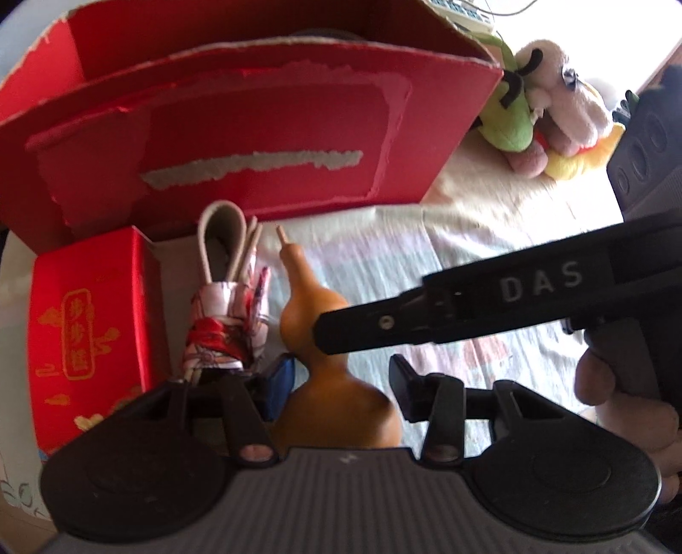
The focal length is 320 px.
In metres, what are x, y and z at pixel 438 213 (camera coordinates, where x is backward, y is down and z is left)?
(-0.225, -0.052, -0.064)

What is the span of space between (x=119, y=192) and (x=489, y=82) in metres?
0.205

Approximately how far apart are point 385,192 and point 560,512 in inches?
7.78

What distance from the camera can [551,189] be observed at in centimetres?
28.1

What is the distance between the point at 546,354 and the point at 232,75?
25.7 cm

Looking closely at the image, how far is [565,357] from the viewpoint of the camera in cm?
20.3

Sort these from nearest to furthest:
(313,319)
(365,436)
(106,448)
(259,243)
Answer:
(106,448), (365,436), (313,319), (259,243)

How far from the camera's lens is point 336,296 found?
0.467 ft

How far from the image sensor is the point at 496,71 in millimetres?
122

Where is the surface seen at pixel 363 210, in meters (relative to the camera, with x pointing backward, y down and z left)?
(-0.209, -0.049, -0.008)

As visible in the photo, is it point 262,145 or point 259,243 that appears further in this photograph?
point 259,243

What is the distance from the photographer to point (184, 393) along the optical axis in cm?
8.1

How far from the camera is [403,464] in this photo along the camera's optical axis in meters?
0.057

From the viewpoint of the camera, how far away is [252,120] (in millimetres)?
125

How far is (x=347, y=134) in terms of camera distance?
0.149 metres

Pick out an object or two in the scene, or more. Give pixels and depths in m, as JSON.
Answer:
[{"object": "big open red cardboard box", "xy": [256, 141], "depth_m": 0.137}, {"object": "orange-brown gourd", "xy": [328, 362], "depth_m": 0.131}]

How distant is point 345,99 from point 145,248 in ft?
0.424

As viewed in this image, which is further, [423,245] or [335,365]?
[423,245]
